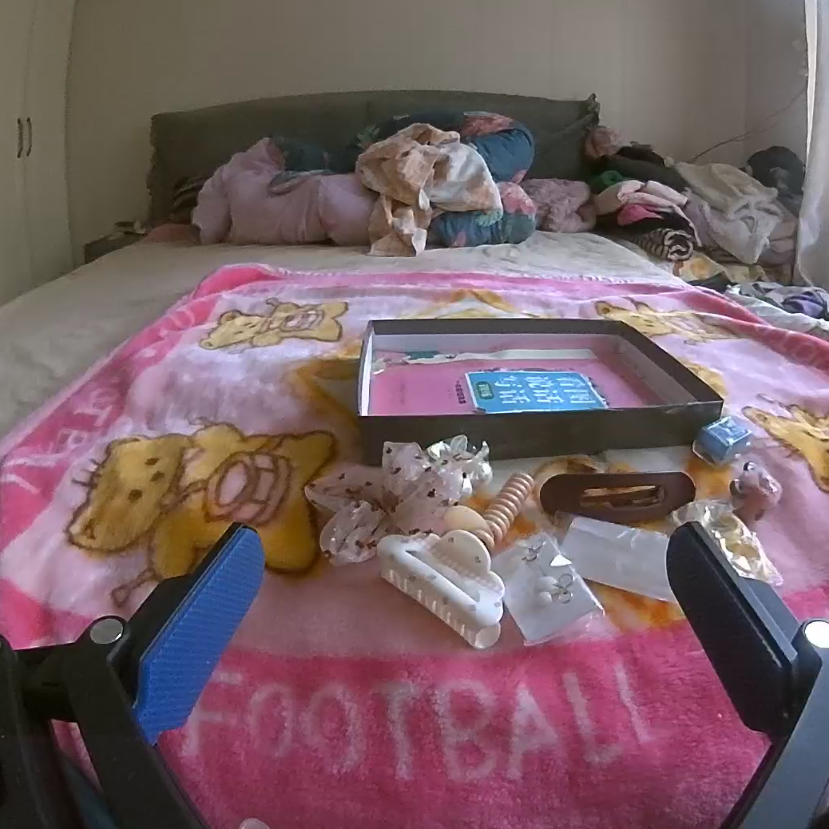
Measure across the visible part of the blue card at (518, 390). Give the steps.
True size ≈ 12.5 cm
Opposite edges: (470, 392), (596, 389)
Apparent size = sqrt((596 - 470)^2 + (392 - 389)^2) = 126 px
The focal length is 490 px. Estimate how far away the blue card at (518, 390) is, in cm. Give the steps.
Distance from the camera = focal length * true size / apparent size = 490 * 12.5 / 126 = 48.6 cm
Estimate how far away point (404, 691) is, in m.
0.194
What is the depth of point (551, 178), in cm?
201.1
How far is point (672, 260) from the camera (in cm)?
164.9
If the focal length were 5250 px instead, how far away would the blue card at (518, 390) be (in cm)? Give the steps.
Distance from the camera = focal length * true size / apparent size = 5250 * 12.5 / 126 = 520.8 cm
